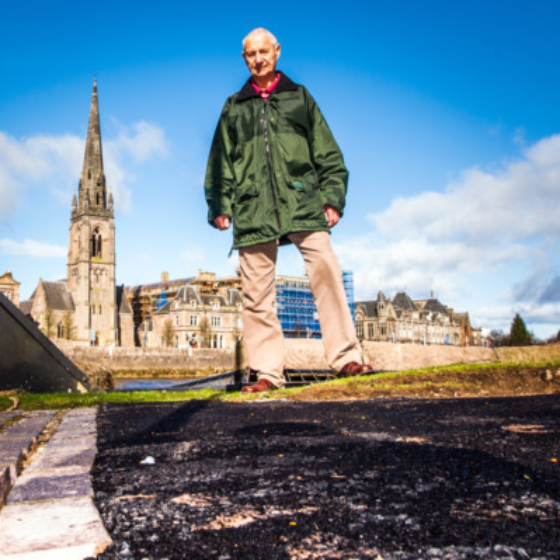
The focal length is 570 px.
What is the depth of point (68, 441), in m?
2.889
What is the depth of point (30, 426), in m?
3.562
